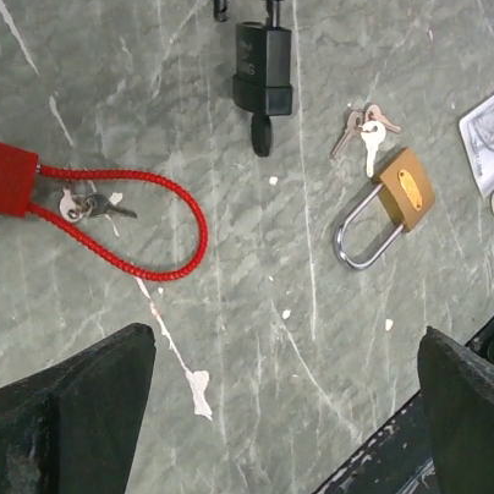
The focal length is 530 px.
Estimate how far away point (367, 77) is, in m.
0.429
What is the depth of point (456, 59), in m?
0.501
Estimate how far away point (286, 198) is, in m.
0.381
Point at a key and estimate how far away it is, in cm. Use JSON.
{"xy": [352, 129], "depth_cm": 41.8}
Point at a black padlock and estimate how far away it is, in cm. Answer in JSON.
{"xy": [263, 92], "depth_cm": 32.6}
